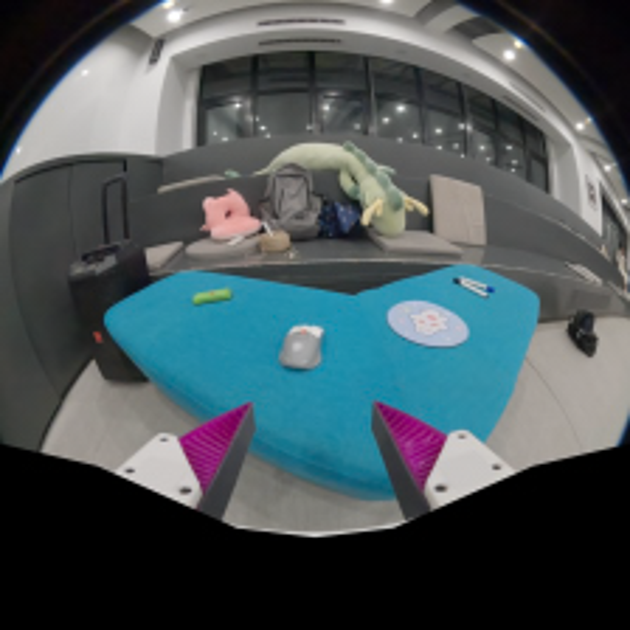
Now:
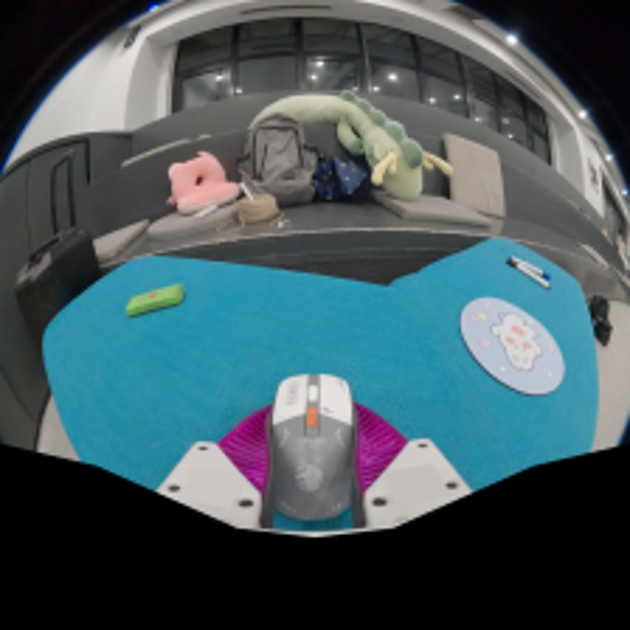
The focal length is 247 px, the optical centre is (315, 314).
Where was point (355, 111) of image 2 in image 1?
[354, 161]
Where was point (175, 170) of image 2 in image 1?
[209, 203]
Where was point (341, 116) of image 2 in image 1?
[342, 165]
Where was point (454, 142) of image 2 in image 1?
[439, 182]
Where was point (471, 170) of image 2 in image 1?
[453, 206]
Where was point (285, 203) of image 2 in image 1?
[296, 238]
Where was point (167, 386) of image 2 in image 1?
[229, 333]
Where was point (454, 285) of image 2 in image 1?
[398, 295]
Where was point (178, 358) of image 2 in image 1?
[234, 322]
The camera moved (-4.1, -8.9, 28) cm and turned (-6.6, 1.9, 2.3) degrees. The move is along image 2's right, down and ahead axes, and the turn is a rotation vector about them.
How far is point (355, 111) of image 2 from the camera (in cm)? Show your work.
Match in image 1: (354, 161)
Lens distortion: too large to triangulate
Depth by eye ≈ 81.5 cm
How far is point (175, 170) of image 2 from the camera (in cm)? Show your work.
Match in image 1: (209, 203)
Lens distortion: too large to triangulate
Depth by eye ≈ 80.6 cm
